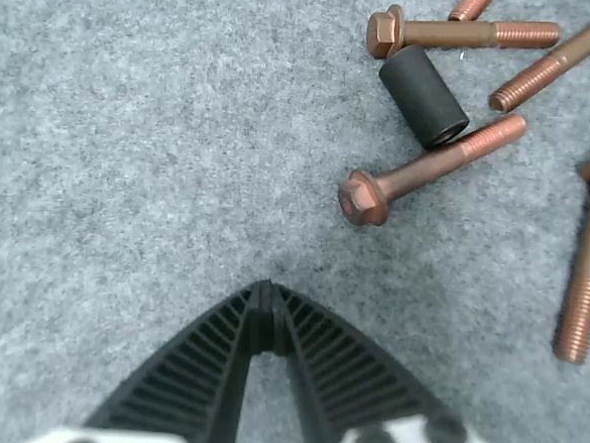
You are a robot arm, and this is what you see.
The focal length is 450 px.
For this image, is the sleeve located at (425, 95) less than 8 cm away from the camera? -> No
Quick one: depth of the bolt located at (432, 167)? Tell me briefly. -> 15.7 cm from the camera.
what is distance of pixel (433, 187) to the camera
Tell me briefly. -> Approximately 16.5 cm.
Tell me how far it is between pixel (44, 150) and the sleeve located at (425, 95). Tell me briefly. -> Approximately 13.8 cm.
